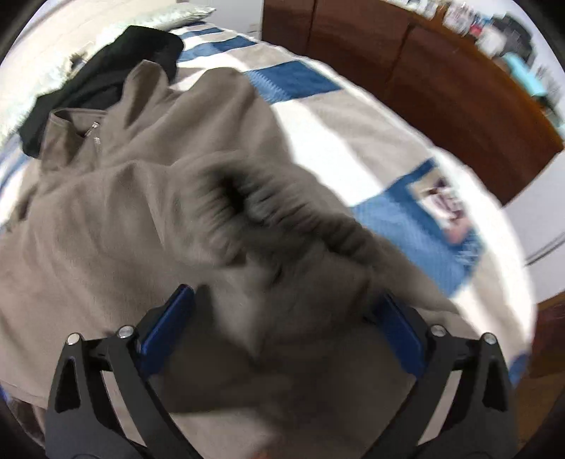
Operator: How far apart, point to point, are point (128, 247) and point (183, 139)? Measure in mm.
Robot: 114
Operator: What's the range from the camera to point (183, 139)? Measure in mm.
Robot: 179
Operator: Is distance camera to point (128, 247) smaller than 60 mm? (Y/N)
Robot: N
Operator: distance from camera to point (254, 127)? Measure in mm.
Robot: 196
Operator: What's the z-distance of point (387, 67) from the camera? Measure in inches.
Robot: 18.4
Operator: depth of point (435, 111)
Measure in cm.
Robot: 42.2
